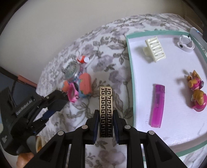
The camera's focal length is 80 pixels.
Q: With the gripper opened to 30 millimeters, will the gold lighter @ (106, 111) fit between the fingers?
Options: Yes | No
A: Yes
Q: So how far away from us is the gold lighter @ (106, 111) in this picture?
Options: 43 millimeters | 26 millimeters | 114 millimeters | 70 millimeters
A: 114 millimeters
